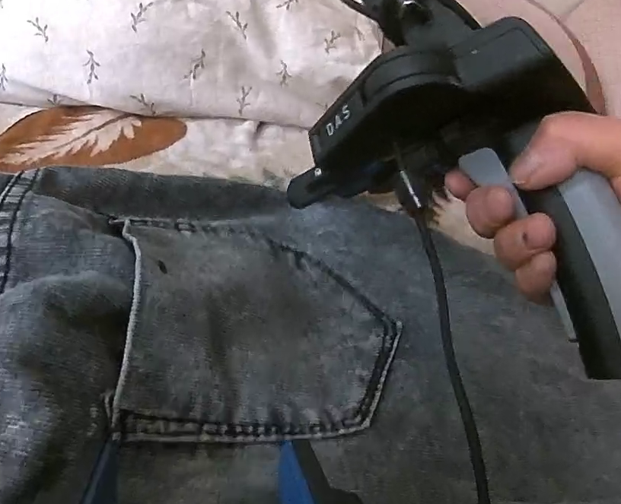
depth at the point at x=514, y=377 (centimeters) = 21.9
depth at the back pocket @ x=256, y=333 (centimeters) = 16.1
depth at the white pillow @ x=157, y=6 (centimeters) = 29.8
